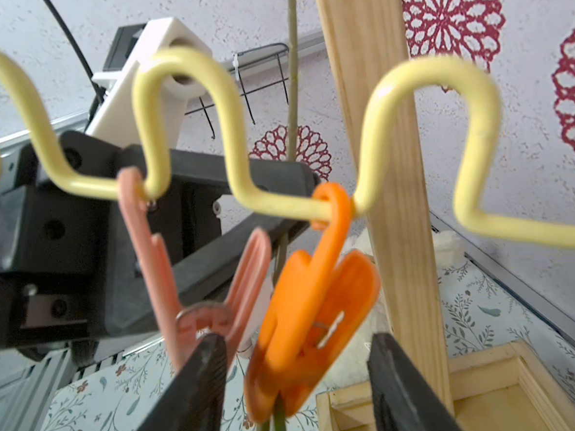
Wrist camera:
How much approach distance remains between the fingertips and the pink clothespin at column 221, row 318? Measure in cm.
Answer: Approx. 0.8 centimeters
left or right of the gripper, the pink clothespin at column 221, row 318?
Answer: Left
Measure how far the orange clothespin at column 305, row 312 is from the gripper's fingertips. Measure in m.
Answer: Approx. 0.022 meters
